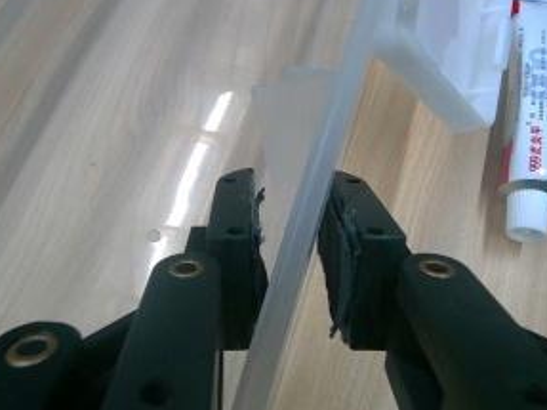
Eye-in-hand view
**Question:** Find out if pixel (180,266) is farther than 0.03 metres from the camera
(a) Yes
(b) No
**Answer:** a

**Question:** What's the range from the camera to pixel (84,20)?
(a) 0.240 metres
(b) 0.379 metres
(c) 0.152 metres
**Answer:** a

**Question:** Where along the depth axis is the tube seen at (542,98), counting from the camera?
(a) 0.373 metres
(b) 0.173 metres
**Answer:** b

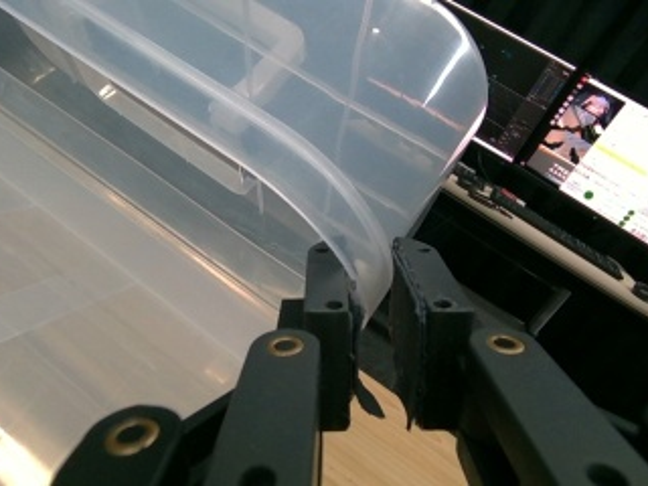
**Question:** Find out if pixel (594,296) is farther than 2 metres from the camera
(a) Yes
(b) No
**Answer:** b

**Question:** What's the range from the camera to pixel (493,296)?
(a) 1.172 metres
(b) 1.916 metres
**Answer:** b

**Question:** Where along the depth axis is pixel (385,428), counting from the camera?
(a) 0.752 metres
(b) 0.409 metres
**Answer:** b

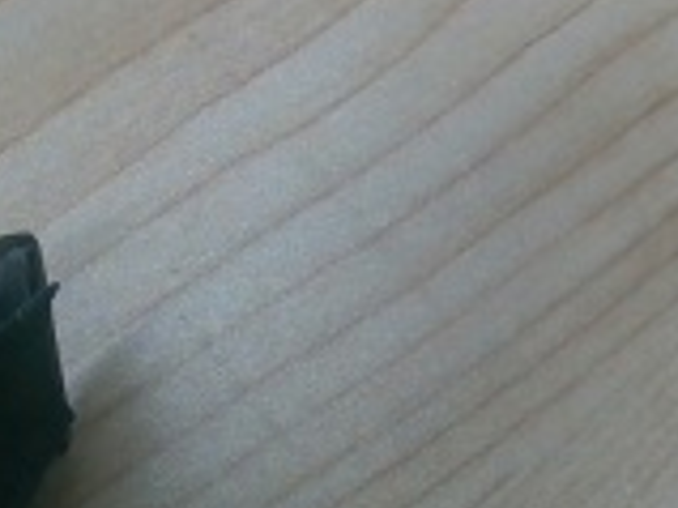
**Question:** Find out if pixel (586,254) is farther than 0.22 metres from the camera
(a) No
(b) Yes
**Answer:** a

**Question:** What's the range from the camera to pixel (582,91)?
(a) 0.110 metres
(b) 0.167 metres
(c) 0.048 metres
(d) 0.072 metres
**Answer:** a

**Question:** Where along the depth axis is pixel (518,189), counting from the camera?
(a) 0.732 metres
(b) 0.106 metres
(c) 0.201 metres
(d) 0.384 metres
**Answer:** b

